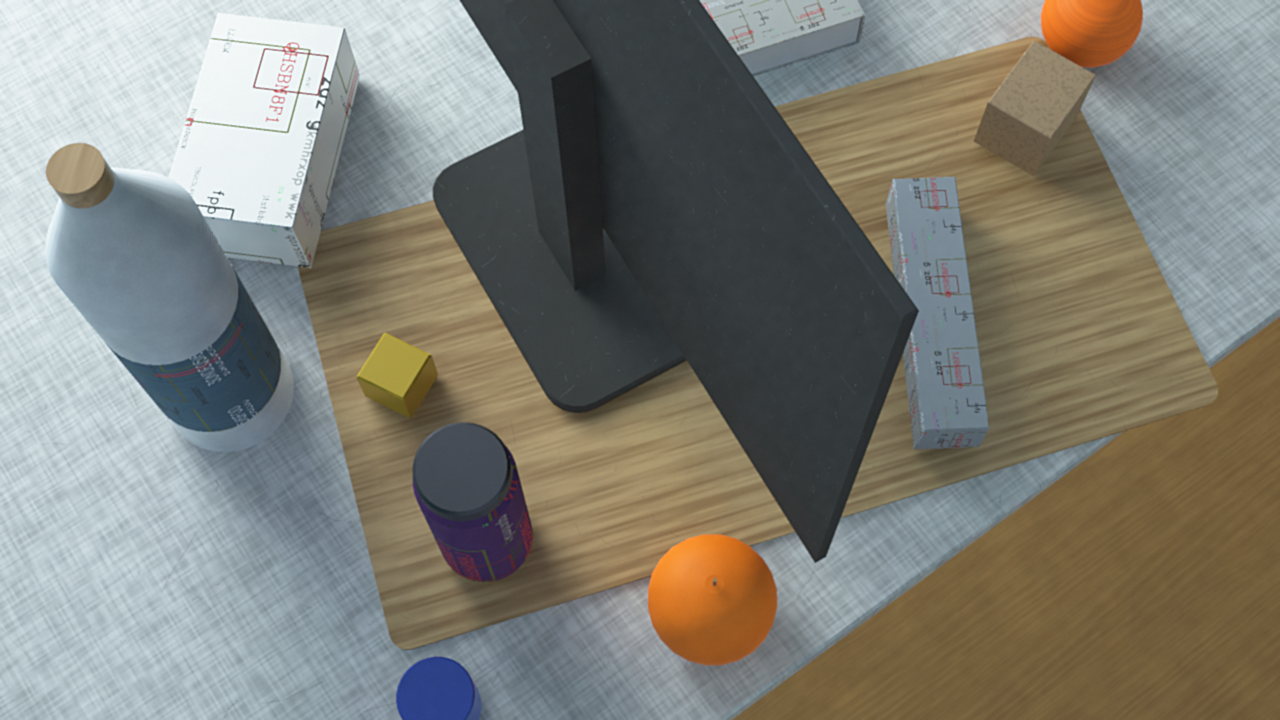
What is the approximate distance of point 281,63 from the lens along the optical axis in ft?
3.596

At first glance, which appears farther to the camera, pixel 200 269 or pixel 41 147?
pixel 41 147

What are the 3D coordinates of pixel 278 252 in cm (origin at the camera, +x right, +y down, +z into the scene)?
(-25.7, -7.6, 108.4)

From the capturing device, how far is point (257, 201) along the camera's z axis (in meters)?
1.052

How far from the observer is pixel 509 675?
988 millimetres

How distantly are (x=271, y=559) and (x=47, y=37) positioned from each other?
46.9 centimetres

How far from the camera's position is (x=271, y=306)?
3.586 feet

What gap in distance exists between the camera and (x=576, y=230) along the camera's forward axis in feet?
3.288

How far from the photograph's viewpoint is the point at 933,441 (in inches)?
40.50

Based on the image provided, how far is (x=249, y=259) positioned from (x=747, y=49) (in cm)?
39.6

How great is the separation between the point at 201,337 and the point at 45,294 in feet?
0.868

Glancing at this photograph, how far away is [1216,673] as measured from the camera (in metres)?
1.771

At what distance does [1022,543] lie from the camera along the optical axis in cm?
183.4

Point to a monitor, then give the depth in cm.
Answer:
[690,234], 83.1 cm

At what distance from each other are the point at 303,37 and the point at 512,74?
0.167 metres

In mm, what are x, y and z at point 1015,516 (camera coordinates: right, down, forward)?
(454, 189, 1847)

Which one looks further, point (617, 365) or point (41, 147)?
point (41, 147)

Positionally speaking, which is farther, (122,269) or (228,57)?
(228,57)
